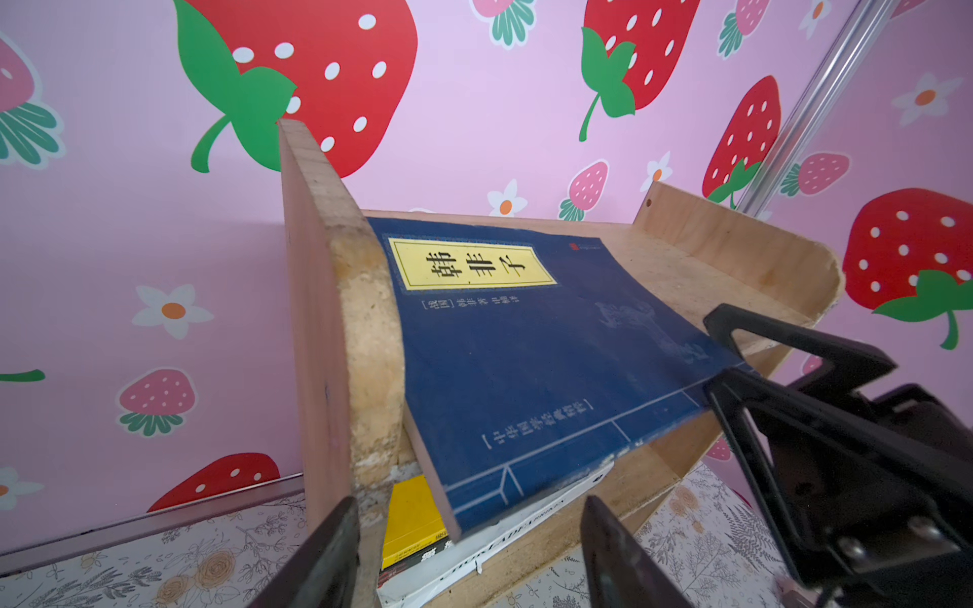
- Sorting objects by depth in ascending order, with depth measured from the camera, which comes first, the yellow book seen at (417, 528) or the blue book seen at (555, 366)?
- the blue book
- Using a depth slice that isolates whichever of the blue book seen at (555, 366) and the yellow book seen at (417, 528) is nearer, would the slice contain the yellow book seen at (417, 528)?
- no
